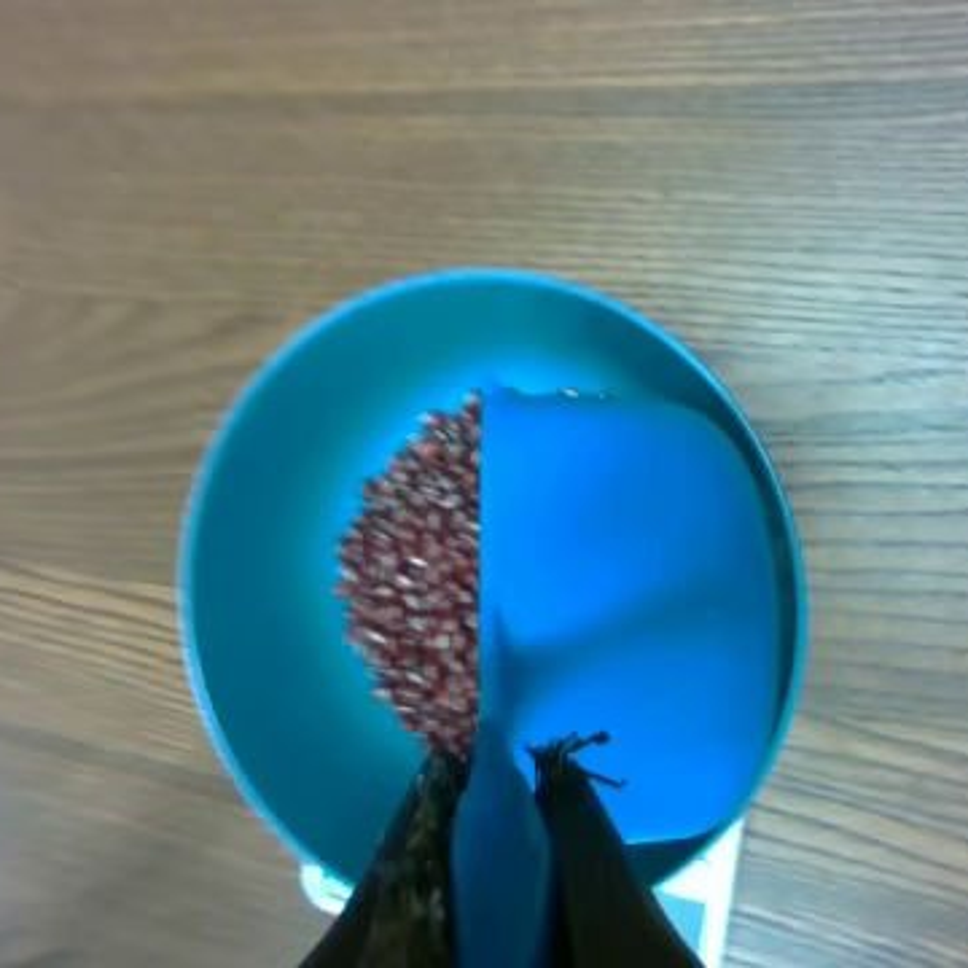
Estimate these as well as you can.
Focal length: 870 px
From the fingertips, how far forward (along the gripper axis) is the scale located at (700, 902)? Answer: 12.9cm
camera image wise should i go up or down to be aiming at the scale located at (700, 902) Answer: Down
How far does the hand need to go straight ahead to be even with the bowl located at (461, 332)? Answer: 17.5cm
